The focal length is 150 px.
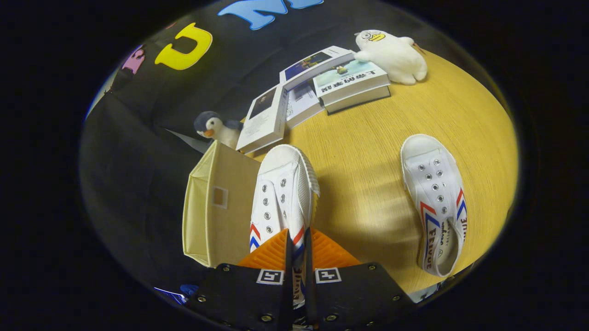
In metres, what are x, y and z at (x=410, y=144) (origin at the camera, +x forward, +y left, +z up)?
(0.176, -0.164, 0.046)

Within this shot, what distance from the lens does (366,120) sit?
0.283 metres

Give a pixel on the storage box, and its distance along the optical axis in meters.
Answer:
[216, 207], 0.207 meters

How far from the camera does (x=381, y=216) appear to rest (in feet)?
0.682

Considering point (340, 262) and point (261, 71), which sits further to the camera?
point (261, 71)

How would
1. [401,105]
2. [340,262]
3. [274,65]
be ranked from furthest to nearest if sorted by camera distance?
1. [274,65]
2. [401,105]
3. [340,262]

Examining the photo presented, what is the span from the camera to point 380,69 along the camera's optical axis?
0.707 ft

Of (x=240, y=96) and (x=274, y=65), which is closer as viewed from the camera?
(x=274, y=65)

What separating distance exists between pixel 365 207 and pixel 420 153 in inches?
5.29

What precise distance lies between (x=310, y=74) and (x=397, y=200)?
0.400m

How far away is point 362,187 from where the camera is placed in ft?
0.805

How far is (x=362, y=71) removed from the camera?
0.244 m

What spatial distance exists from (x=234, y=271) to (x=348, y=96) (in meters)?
0.368

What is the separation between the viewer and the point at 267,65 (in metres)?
0.522

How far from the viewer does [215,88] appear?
0.585m

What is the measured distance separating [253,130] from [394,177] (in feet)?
1.242

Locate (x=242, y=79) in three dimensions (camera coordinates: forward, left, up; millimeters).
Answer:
(574, 278, 518)

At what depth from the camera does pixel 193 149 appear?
0.909 metres
